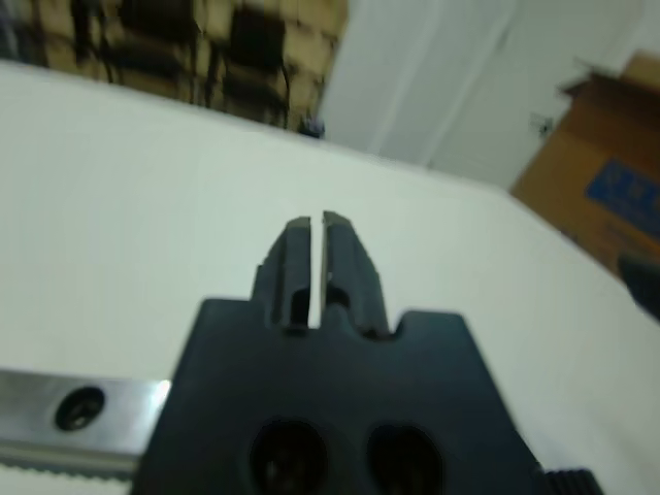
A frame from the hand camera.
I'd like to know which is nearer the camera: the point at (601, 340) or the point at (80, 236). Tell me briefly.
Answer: The point at (80, 236) is closest.
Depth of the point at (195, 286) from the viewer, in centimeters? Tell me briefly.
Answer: That's 24.9 cm.
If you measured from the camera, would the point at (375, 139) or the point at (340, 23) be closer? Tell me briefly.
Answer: The point at (340, 23), it seems.
